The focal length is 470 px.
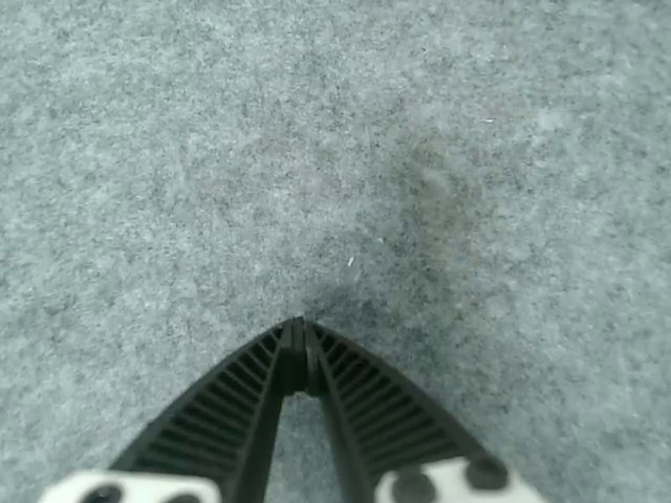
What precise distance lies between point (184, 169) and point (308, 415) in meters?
0.10

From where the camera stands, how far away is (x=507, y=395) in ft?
0.51

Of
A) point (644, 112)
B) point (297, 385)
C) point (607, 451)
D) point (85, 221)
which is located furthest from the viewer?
point (644, 112)

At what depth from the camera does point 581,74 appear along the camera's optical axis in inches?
7.73

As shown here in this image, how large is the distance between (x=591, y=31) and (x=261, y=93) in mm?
144

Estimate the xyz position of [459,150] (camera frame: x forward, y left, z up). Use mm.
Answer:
(184, -49, 39)

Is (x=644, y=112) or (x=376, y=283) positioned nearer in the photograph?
(x=376, y=283)

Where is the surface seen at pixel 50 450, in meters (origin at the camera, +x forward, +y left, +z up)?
(0.146, 0.087, -0.061)

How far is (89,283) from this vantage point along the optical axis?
16.3cm

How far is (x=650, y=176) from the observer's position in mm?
182

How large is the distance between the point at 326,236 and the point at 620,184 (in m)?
0.11

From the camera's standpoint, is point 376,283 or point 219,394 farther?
point 376,283

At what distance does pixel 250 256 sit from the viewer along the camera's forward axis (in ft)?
0.55

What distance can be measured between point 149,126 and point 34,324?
8.2 centimetres

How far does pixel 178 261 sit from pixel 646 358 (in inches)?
6.43

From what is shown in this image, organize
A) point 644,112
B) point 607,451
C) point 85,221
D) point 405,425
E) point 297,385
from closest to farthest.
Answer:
1. point 405,425
2. point 297,385
3. point 607,451
4. point 85,221
5. point 644,112

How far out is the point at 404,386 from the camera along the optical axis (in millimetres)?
97

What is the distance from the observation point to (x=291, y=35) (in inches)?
7.88

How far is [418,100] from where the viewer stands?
0.19 m

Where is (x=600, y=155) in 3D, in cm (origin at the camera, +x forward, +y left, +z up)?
(18.4, -10.3, 3.7)

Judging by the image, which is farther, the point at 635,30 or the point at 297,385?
the point at 635,30

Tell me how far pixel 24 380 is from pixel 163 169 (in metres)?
0.09

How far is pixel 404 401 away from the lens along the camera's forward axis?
9.4cm
